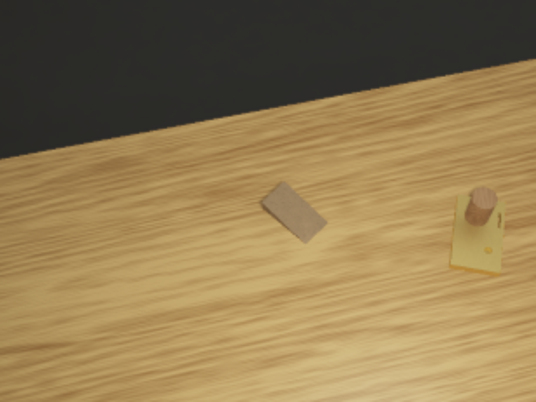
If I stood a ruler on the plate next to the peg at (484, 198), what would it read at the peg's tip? Approx. 57 mm.
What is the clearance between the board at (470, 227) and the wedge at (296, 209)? Approx. 194 mm.
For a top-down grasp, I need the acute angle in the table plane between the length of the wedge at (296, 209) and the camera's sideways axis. Approx. 44 deg.
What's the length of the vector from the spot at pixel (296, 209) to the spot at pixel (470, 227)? Approx. 272 mm.
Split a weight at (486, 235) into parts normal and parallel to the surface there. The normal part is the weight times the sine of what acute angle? Approx. 89 deg.
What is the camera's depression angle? Approx. 61 deg.
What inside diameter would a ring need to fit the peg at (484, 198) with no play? Approx. 38 mm.
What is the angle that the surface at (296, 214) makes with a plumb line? Approx. 77 deg.
